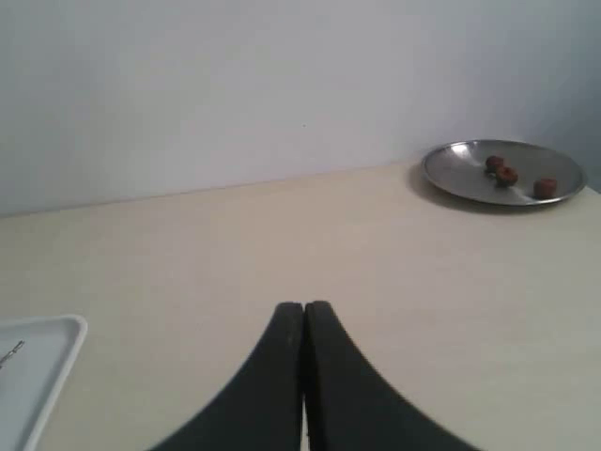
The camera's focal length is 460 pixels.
What is the depth value of the spot at x=27, y=105?
(A) 0.200 m (B) 0.116 m (C) 0.599 m (D) 0.346 m
(C)
What's the distance to the spot at x=204, y=180 from the camera position?
(A) 0.680 m (B) 0.478 m
(A)
please estimate depth for the spot at x=41, y=96
(A) 0.595 m (B) 2.269 m (C) 1.161 m (D) 0.304 m
(A)
How far away does the spot at x=376, y=145 sit from the point where this was shot?
(A) 0.687 m (B) 1.493 m
(A)
